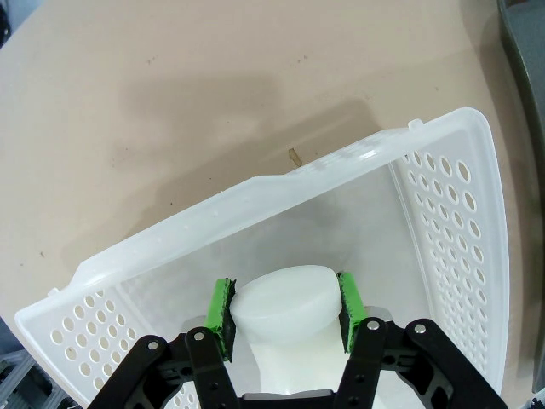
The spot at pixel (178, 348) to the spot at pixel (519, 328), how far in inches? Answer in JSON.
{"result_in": 10.9}
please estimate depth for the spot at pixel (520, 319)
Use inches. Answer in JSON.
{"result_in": 7.6}
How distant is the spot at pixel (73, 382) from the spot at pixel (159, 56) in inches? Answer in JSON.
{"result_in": 6.9}
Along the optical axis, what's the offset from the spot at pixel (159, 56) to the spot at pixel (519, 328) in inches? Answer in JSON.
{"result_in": 2.3}
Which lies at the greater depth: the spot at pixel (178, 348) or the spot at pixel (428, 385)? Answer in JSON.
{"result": "spot at pixel (178, 348)"}
